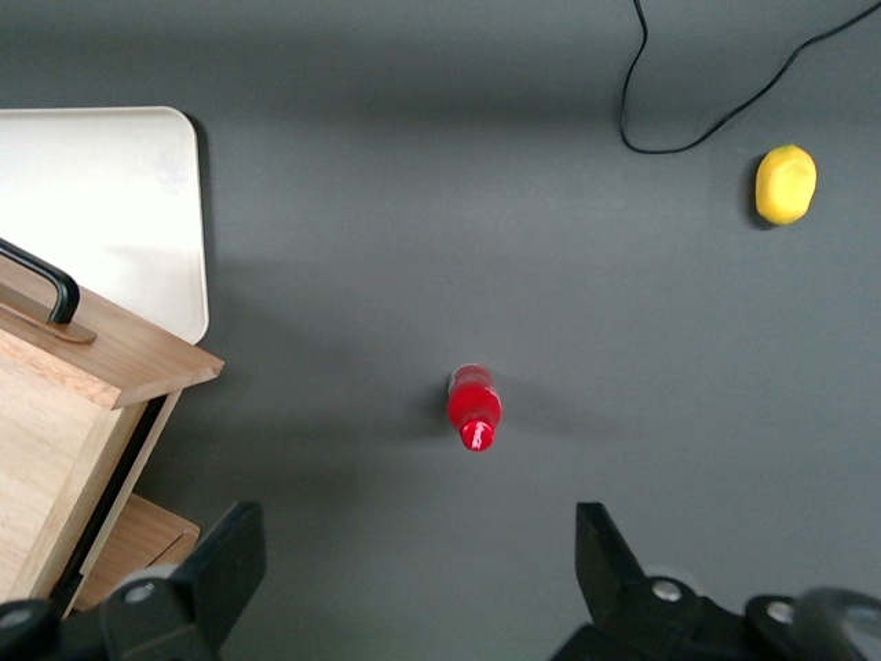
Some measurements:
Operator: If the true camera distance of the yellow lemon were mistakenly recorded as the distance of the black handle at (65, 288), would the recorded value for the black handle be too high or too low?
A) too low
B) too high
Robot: B) too high
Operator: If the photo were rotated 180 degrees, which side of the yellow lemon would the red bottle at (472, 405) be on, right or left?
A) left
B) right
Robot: B) right
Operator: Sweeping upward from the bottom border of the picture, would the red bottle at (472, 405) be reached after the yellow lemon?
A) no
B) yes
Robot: A) no
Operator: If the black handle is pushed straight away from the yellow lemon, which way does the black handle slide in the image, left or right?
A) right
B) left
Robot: B) left
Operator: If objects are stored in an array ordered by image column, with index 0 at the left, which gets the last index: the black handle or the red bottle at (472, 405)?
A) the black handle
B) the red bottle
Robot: B) the red bottle
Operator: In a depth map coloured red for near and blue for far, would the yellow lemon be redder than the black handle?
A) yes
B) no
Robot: B) no
